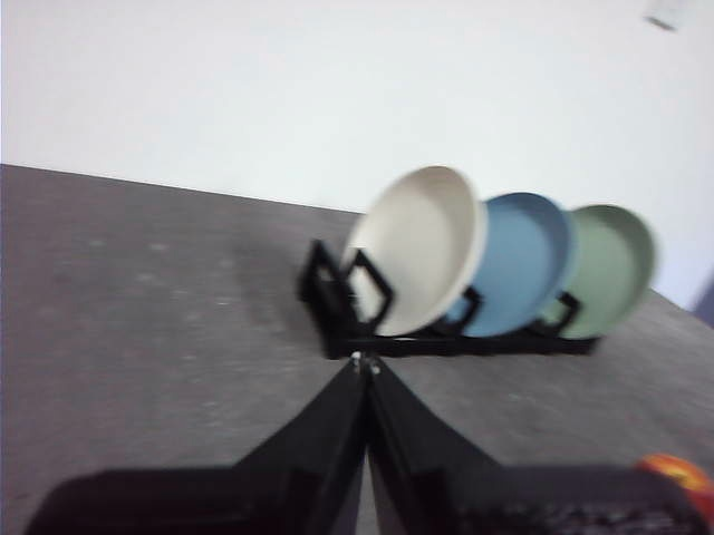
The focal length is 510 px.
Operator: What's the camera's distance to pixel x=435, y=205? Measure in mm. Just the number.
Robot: 574
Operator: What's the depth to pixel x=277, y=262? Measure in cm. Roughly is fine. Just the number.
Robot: 66
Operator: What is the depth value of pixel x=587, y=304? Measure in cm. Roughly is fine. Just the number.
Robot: 68
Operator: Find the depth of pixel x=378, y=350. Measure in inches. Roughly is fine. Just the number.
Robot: 21
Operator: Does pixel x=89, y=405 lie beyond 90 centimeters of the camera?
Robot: no
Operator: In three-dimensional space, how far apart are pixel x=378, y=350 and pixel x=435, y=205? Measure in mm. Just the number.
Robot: 176
